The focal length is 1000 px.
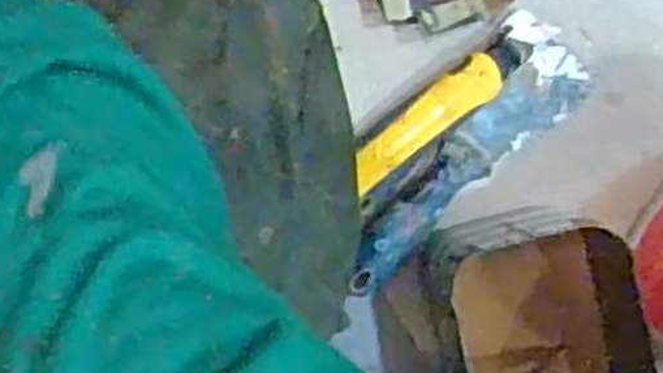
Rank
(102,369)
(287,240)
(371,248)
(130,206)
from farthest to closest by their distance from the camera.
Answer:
(371,248), (287,240), (130,206), (102,369)

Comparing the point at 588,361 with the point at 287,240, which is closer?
the point at 287,240

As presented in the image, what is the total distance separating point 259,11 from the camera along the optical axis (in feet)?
1.56

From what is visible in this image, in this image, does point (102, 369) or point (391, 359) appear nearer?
point (102, 369)

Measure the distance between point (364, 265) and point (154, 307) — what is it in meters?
0.31

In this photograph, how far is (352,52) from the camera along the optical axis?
0.62 metres

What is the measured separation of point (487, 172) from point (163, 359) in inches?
13.97

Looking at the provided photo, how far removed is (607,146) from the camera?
661 millimetres

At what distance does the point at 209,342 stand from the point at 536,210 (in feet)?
1.24

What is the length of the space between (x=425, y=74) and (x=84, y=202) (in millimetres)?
333

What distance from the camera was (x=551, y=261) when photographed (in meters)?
0.66

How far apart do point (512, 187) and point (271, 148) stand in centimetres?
24.0

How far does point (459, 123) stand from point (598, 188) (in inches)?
4.26

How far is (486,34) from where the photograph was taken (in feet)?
2.06

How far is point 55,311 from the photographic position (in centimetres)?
31.7

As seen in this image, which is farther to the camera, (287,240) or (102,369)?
(287,240)

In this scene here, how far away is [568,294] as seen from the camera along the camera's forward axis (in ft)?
2.13

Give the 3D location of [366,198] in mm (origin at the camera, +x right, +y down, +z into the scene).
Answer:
(21, 7, 620)

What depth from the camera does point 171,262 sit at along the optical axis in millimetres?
334

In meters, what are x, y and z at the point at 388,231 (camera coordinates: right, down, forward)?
(0.034, 0.027, 0.616)

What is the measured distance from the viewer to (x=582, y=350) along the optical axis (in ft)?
2.10

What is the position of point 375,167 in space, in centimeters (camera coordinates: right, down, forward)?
(2.7, -1.2, 61.9)

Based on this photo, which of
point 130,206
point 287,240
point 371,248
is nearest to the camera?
point 130,206
